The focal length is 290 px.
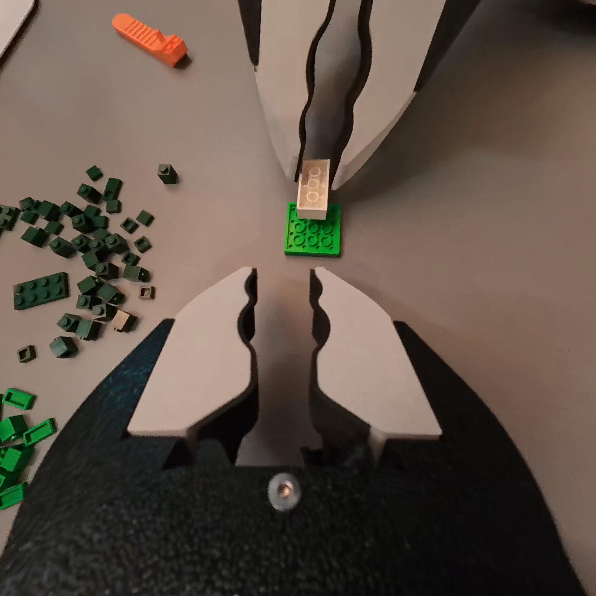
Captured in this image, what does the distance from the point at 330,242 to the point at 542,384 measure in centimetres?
13.2

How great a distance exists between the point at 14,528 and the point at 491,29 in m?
0.334

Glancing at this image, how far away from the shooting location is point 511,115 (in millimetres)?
193

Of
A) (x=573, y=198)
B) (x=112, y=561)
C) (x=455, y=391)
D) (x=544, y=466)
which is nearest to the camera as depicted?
(x=112, y=561)

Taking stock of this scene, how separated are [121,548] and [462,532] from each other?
0.052 m

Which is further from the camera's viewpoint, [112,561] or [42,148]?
[42,148]

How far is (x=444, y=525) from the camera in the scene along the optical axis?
0.158 feet

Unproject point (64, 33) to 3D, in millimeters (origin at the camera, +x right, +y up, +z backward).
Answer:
(-188, 213, -214)

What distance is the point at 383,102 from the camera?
0.127 meters

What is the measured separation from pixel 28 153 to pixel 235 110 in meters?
0.151

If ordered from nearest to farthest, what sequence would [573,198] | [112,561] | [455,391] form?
1. [112,561]
2. [455,391]
3. [573,198]

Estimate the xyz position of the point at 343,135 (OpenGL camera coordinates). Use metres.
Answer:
(0.022, 0.082, -0.144)

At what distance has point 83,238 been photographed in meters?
0.166

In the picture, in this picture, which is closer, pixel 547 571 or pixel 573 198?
pixel 547 571

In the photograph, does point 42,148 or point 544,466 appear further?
point 42,148

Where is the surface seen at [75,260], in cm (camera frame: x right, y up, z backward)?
(-14.2, 2.5, -17.4)

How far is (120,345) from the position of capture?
0.535 ft

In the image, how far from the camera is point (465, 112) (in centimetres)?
19.3

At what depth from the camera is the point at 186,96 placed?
200 millimetres

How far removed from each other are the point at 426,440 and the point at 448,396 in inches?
0.57

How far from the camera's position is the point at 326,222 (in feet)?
0.567

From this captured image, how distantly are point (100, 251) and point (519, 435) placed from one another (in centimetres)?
25.0

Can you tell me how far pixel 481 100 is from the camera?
0.641 ft
